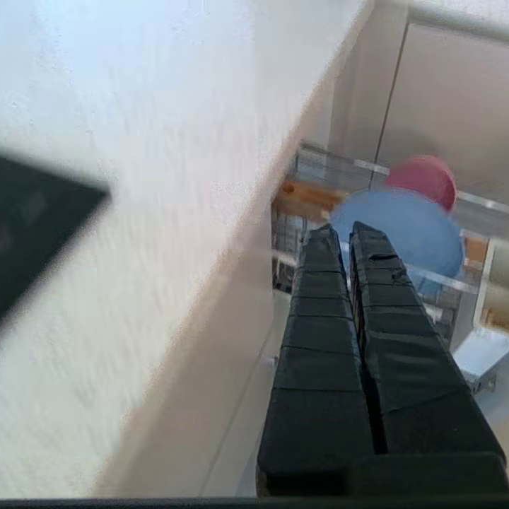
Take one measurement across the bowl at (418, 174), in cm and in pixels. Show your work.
True size ≈ 9.6 cm
Edges: (396, 164), (456, 191)
Size in pixels = √((456 − 396)² + (191 − 164)²) = 66 px
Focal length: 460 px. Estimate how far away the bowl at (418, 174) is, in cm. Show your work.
Depth = focal length × true size ÷ size in pixels = 460 × 9.6 ÷ 66 = 66.9 cm
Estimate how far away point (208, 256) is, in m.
0.291
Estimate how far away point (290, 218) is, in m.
0.749
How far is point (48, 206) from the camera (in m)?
0.308
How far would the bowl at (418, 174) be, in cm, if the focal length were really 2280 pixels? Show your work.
Depth = focal length × true size ÷ size in pixels = 2280 × 9.6 ÷ 66 = 331.6 cm
